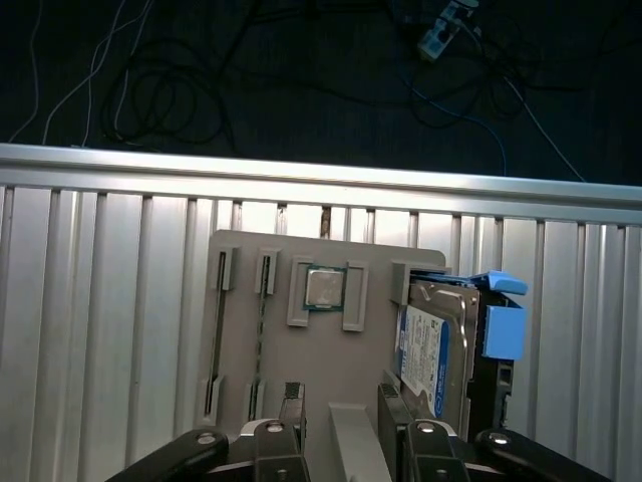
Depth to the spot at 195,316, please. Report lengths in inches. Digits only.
13.8
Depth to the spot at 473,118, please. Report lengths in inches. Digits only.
47.5
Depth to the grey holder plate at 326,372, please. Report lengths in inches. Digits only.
13.6
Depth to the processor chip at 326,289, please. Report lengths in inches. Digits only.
13.3
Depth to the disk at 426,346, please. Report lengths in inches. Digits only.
10.5
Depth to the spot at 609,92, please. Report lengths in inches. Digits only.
48.2
